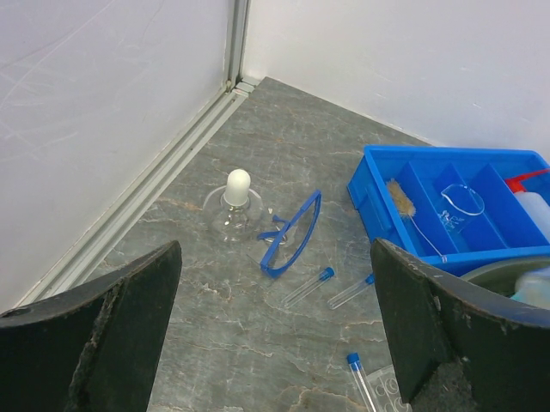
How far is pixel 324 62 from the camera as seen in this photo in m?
0.657

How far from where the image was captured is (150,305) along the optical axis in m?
0.114

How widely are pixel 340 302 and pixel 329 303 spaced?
0.61 inches

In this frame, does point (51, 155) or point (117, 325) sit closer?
point (117, 325)

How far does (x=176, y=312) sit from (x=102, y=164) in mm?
223

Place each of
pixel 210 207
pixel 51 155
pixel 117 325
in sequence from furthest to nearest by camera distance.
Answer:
pixel 210 207, pixel 51 155, pixel 117 325

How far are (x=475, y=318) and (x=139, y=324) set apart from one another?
94 millimetres

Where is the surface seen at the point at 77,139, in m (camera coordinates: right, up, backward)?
(-0.233, 0.078, -0.384)

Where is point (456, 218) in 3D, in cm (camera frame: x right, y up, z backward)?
(25.7, -1.6, -48.6)

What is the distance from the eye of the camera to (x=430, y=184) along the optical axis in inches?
23.22

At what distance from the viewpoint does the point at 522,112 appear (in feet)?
1.956

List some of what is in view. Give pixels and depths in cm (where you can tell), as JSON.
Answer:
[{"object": "white-capped bottle", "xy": [235, 206], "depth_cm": 41.5}, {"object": "blue goggles", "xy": [295, 230], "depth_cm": 48.6}, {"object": "clear beaker", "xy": [464, 202]}, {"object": "metal rail", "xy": [163, 167], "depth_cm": 54.1}]

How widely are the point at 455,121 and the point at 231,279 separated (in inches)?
20.82

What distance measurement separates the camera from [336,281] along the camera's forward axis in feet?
1.467

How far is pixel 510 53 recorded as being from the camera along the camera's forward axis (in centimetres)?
54.2

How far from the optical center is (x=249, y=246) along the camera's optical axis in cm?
45.4

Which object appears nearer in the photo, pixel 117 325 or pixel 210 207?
pixel 117 325

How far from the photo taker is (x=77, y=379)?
0.074m
